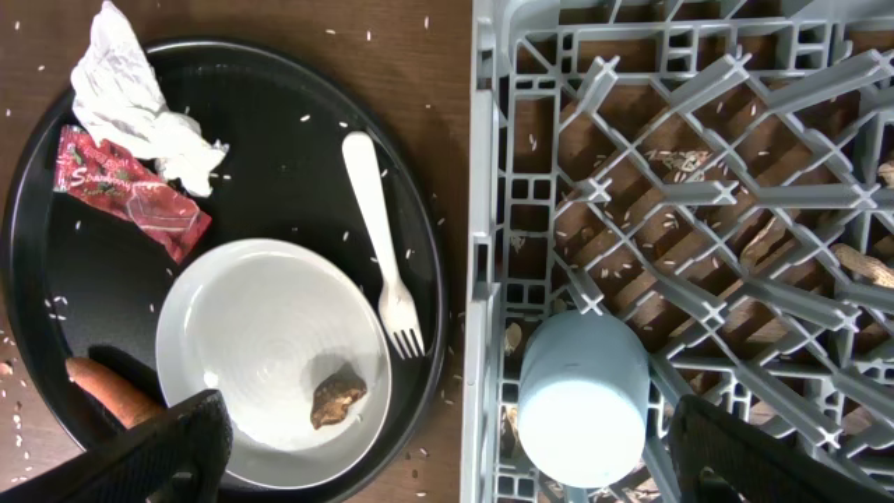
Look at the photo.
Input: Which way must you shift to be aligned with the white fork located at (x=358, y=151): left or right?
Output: left
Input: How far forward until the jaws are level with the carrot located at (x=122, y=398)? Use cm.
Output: 20.0 cm
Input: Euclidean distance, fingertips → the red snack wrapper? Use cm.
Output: 36.8 cm
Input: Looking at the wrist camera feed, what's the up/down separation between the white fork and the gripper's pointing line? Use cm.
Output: up 0.5 cm
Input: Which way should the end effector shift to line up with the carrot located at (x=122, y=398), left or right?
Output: left
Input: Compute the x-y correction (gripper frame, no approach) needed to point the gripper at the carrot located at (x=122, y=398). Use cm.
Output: left 25.4 cm; down 18.2 cm
